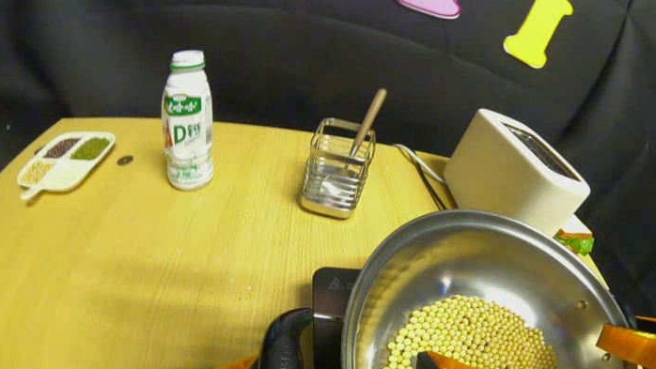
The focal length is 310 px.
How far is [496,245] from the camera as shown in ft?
0.76

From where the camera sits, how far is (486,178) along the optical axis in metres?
0.39

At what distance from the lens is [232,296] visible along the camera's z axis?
26.9 cm

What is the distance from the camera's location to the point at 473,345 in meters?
0.19

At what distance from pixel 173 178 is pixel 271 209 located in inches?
5.83

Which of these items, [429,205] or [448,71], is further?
[448,71]

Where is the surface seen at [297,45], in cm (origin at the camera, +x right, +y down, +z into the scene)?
(-6.3, -32.2, 54.8)

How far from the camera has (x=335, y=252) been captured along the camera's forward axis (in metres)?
0.34

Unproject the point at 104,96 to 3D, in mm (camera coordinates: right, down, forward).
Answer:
(-501, -248, 515)

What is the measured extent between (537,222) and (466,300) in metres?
0.18

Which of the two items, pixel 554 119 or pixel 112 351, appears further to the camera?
pixel 554 119

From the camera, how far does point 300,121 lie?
2.164 ft

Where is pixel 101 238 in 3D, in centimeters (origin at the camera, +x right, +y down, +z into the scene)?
(-28.0, 6.4, 28.6)

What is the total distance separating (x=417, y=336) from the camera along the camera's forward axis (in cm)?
19.0

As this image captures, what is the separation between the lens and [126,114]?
1.832 feet

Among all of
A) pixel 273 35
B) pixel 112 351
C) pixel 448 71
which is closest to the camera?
pixel 112 351

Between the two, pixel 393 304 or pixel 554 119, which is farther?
pixel 554 119

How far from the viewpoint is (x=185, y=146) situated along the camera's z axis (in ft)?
1.15

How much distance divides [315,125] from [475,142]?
1.171 ft

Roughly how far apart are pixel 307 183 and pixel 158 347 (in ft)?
0.93

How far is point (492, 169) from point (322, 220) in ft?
0.83

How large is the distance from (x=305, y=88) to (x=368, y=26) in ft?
0.67

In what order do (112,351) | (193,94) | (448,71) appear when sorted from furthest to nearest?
(448,71), (193,94), (112,351)
